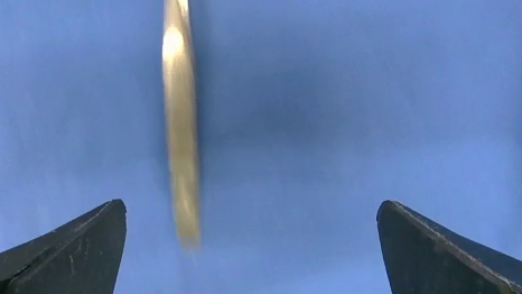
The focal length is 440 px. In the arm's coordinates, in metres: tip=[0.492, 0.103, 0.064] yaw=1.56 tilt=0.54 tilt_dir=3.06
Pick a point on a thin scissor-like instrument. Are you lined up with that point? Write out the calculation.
Thin scissor-like instrument: pixel (177, 56)
Spot straight below the gripper: (248, 172)
Offset right in the image ~ -0.027 m
Offset up in the image ~ 0.049 m
Image right, in the arm's axes = (cos(yaw), sin(yaw)) = (cos(1.56), sin(1.56)) = (0.011, 1.000)
Image up, in the arm's axes = (-sin(yaw), cos(yaw)) = (-1.000, 0.011)
Move = offset right * image right + offset up * image up = -0.027 * (0.011, 1.000) + 0.049 * (-1.000, 0.011) = (-0.049, -0.026) m
New position = tip + move = (0.492, 0.103) + (-0.049, -0.026) = (0.443, 0.077) m
Length of the move = sqrt((-0.049)**2 + (-0.026)**2) = 0.055 m
Lined up (within 0.02 m)? 0.055 >= 0.02, so no
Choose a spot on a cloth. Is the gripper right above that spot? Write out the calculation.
Cloth: pixel (399, 46)
Spot straight below the gripper: (248, 172)
Offset right in the image ~ 0.058 m
Offset up in the image ~ 0.052 m
Image right, in the arm's axes = (cos(yaw), sin(yaw)) = (cos(1.56), sin(1.56)) = (0.011, 1.000)
Image up, in the arm's axes = (-sin(yaw), cos(yaw)) = (-1.000, 0.011)
Move = offset right * image right + offset up * image up = 0.058 * (0.011, 1.000) + 0.052 * (-1.000, 0.011) = (-0.051, 0.059) m
New position = tip + move = (0.492, 0.103) + (-0.051, 0.059) = (0.441, 0.162) m
Length of the move = sqrt((-0.051)**2 + 0.059**2) = 0.078 m
Lined up (within 0.02 m)? 0.078 >= 0.02, so no
